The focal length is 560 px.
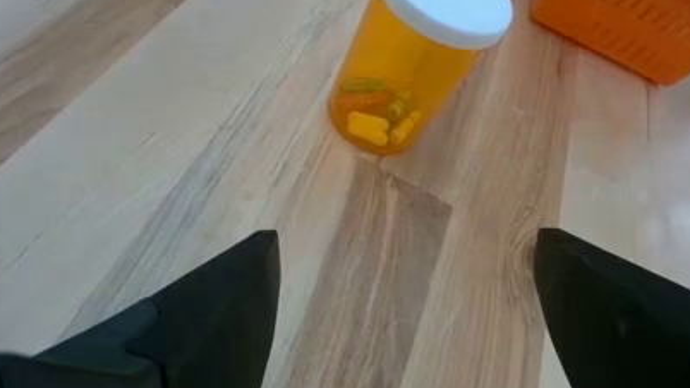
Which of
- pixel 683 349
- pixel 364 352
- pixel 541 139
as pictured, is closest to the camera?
pixel 683 349

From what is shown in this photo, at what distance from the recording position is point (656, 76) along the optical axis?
30.1 centimetres

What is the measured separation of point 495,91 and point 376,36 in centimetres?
10.2

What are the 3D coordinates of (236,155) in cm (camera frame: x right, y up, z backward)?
(-3.7, 1.3, -19.1)

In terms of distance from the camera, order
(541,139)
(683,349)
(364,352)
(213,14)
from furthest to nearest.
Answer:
(541,139)
(213,14)
(364,352)
(683,349)

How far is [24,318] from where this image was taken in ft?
0.47

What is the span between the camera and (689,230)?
0.25 metres

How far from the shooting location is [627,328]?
75mm

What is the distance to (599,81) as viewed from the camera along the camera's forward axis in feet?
0.96

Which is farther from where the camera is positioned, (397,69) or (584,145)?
(584,145)

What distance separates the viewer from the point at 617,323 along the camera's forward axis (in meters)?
0.08

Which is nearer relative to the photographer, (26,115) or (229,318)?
(229,318)

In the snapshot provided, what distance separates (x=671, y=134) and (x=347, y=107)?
0.629 ft

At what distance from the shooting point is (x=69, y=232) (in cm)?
15.8

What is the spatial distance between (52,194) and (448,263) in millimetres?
127

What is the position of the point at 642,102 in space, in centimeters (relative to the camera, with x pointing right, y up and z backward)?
(16.3, 5.0, -29.4)

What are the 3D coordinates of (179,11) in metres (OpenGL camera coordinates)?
(-0.066, 0.073, -0.219)

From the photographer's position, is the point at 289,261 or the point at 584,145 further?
the point at 584,145

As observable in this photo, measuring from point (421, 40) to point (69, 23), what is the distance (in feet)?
0.42

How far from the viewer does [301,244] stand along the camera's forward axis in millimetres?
181

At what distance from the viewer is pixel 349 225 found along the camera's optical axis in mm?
190

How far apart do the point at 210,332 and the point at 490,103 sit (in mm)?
206

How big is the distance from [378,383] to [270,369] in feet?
0.10
